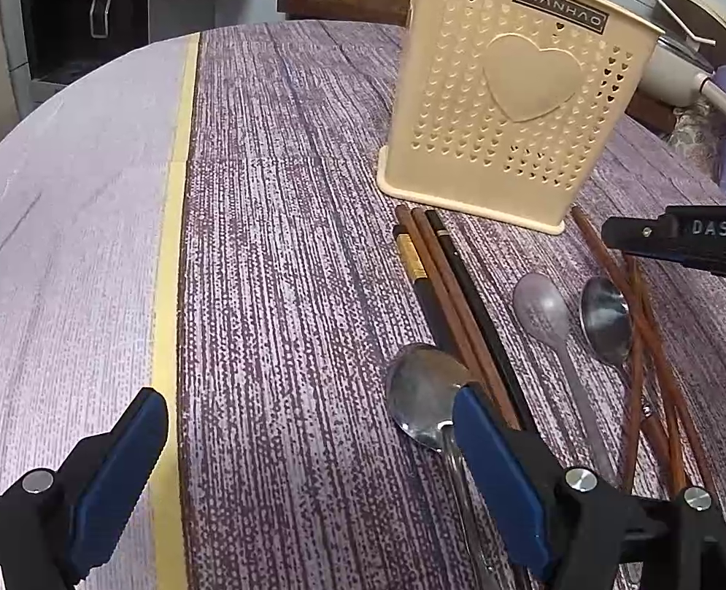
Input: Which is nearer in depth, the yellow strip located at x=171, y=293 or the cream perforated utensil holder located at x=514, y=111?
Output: the yellow strip
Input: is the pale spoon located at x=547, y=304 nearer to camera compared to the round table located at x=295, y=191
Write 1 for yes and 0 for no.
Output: 1
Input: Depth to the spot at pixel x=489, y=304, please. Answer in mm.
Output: 226 millimetres
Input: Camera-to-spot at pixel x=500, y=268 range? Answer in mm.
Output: 247 millimetres
